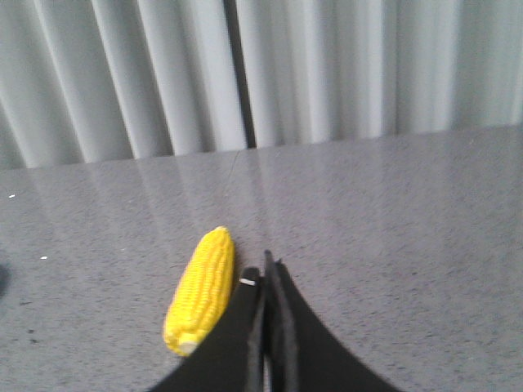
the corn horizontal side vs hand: left
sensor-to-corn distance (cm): 35.4
